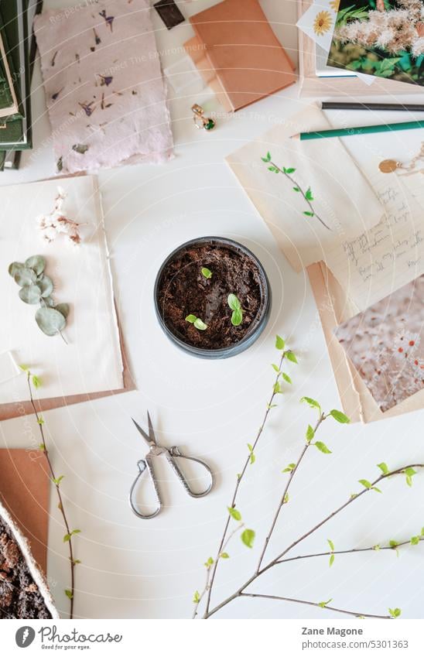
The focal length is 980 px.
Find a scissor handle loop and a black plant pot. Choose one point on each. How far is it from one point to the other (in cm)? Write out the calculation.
Scissor handle loop: pixel (131, 501), depth ≈ 93.1 cm
Black plant pot: pixel (254, 322), depth ≈ 90.7 cm
Difference across the image ≈ 20.5 cm
Depth difference = 93.1 − 90.7 = 2.4 cm
Distance = √(difference across the image² + depth difference²) = √(20.5² + 2.4²) = 20.6 cm
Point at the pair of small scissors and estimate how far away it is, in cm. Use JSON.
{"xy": [172, 462], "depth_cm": 92.7}
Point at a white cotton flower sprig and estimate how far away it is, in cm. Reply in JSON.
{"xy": [59, 222], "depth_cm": 94.0}
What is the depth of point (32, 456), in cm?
93.5
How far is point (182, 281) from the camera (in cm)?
92.4
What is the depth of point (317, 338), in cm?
94.9
